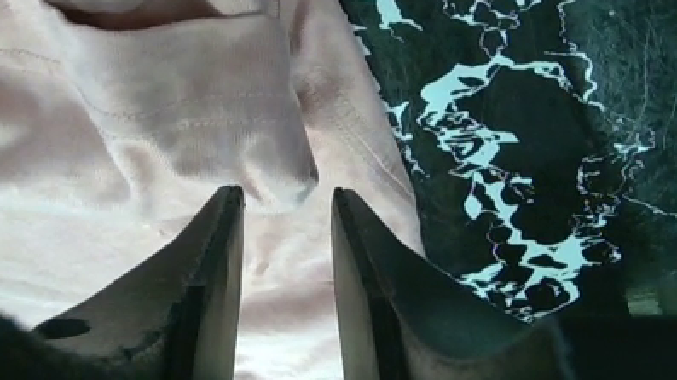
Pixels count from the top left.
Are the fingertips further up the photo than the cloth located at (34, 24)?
No.
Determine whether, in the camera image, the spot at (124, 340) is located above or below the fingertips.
Below.
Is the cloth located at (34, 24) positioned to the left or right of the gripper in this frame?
Left.
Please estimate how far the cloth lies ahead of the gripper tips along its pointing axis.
0.047 m.
